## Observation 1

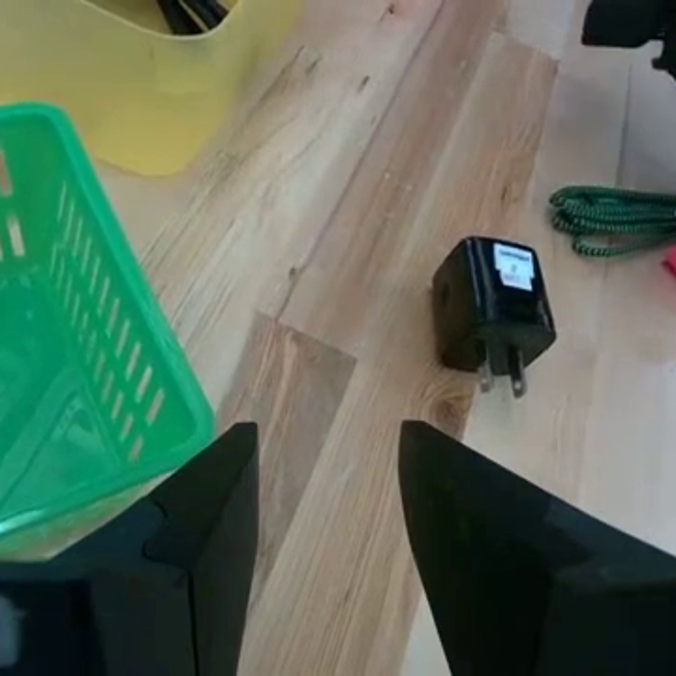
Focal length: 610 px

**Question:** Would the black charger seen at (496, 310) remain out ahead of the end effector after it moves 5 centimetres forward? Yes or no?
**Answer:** yes

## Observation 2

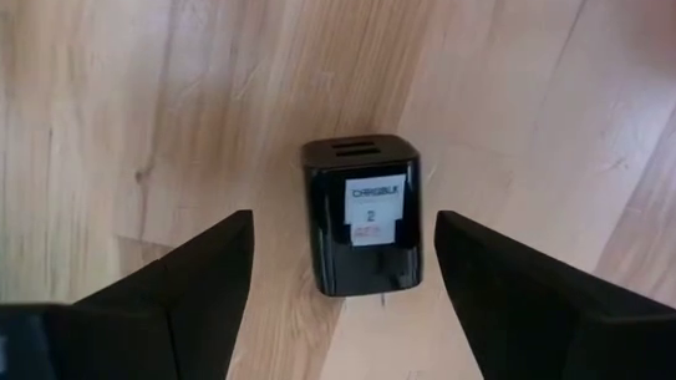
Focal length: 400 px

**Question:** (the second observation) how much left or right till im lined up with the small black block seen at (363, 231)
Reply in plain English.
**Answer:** Approximately 0.4 centimetres right.

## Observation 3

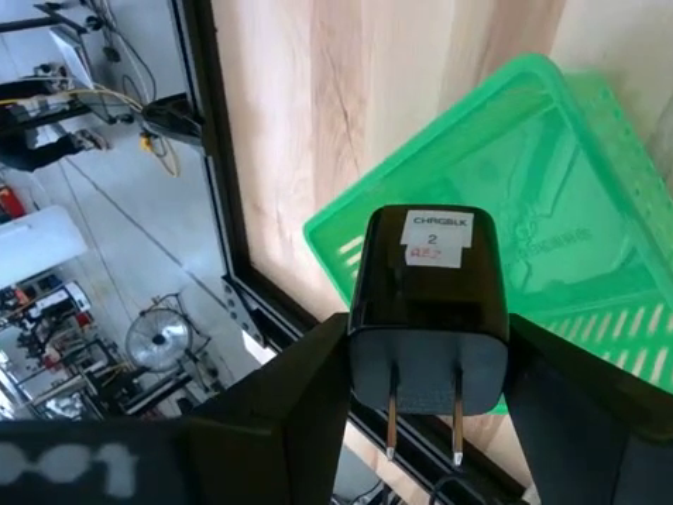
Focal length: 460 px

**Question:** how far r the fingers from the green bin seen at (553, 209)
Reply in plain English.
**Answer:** It measures 11.5 centimetres.

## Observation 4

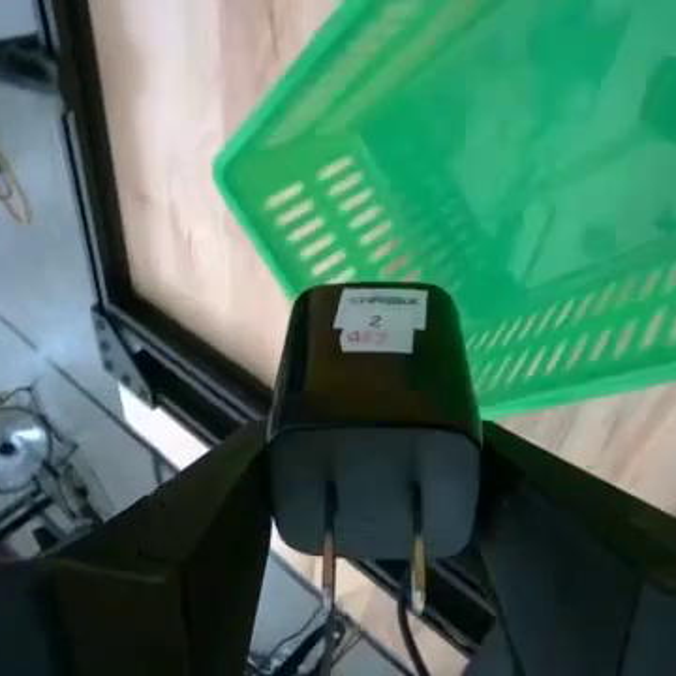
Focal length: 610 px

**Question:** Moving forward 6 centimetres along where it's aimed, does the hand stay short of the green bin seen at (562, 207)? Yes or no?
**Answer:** yes

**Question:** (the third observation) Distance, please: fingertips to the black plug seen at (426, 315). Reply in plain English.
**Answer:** The black plug seen at (426, 315) is 2.2 centimetres away.

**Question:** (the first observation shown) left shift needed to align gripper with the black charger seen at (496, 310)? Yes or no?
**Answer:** no

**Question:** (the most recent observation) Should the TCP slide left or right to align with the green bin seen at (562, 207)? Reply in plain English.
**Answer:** Right for the green bin seen at (562, 207).

